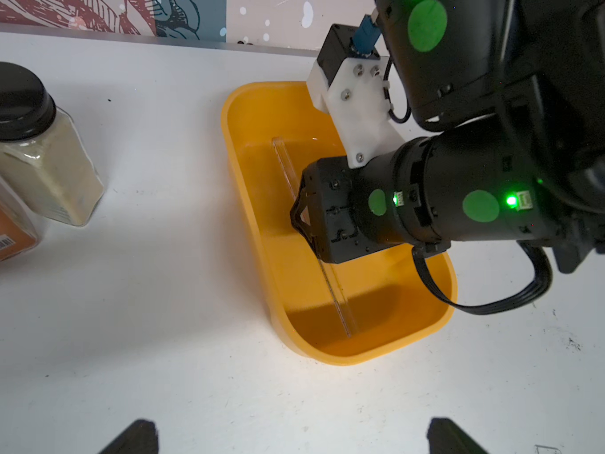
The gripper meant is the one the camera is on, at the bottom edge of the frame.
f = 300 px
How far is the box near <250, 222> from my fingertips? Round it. 15 cm
